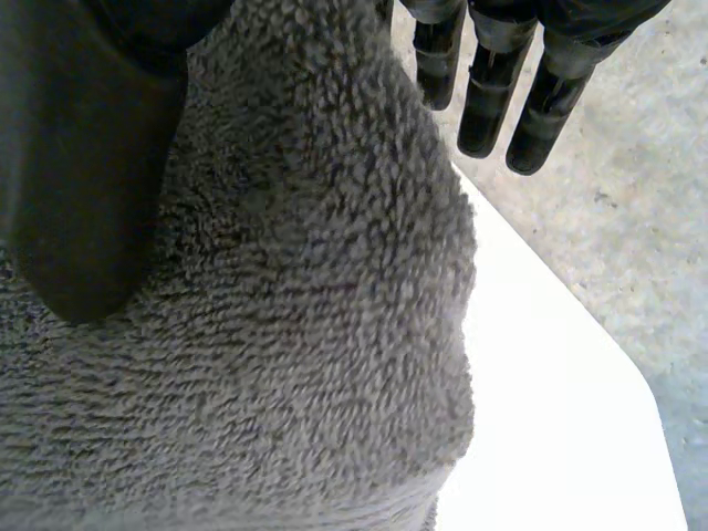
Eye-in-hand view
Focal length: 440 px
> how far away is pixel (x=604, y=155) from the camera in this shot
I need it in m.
0.519 metres
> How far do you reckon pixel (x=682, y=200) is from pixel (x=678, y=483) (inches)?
16.4 inches
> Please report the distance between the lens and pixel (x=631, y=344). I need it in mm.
582 millimetres
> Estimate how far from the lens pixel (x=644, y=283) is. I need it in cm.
54.9 centimetres
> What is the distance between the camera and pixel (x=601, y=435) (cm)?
42.7 centimetres
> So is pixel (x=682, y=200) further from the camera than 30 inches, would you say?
no
